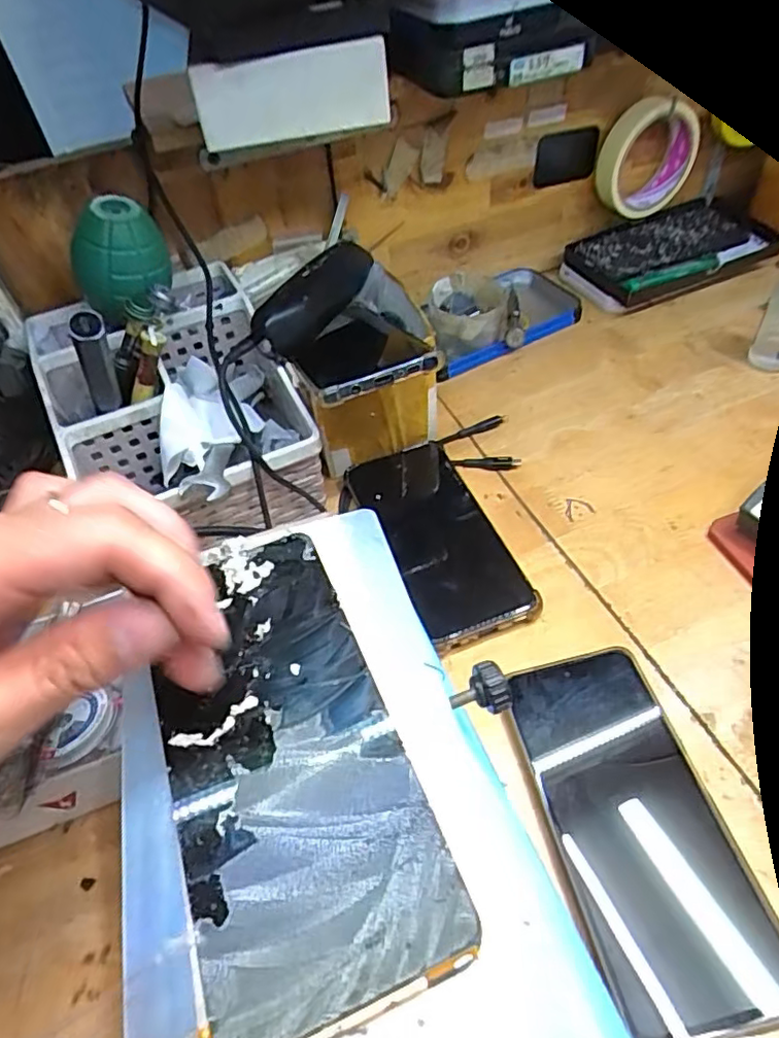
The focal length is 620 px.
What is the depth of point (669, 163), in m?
0.55
